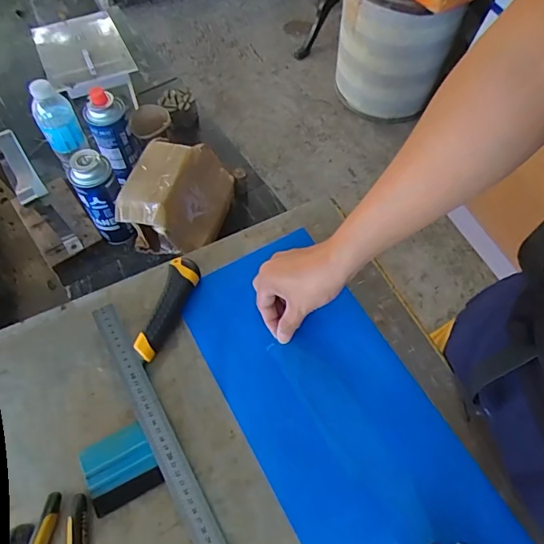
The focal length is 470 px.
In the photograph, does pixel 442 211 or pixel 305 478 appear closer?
pixel 442 211

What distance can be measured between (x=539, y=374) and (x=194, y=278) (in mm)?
390

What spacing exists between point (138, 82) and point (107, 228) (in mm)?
425

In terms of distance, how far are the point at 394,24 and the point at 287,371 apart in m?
1.267

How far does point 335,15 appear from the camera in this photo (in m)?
1.878

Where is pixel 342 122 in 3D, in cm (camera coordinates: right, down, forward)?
(26.5, -55.8, 176.8)

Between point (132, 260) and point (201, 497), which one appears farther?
point (132, 260)

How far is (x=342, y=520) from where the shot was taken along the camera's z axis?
483 mm

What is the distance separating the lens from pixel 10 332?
1.899ft

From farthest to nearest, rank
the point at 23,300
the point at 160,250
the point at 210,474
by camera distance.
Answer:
1. the point at 23,300
2. the point at 160,250
3. the point at 210,474

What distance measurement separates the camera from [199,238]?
77.5 cm

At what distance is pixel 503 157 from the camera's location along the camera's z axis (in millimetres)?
388

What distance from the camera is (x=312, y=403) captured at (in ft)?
1.764

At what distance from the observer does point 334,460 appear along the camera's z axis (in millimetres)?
512

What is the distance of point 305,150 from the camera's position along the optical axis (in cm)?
168.1

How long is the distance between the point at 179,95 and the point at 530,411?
0.834m

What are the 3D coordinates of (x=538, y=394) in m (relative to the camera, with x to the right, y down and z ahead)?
(0.220, 0.101, 0.392)

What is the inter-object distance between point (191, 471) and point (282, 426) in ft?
0.355

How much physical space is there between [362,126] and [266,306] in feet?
4.533

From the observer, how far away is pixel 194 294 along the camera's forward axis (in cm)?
59.8

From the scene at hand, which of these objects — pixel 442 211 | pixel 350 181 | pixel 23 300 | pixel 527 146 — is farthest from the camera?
pixel 350 181

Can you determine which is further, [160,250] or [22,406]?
[160,250]

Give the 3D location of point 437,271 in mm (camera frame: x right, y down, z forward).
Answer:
(504, -1, 1444)
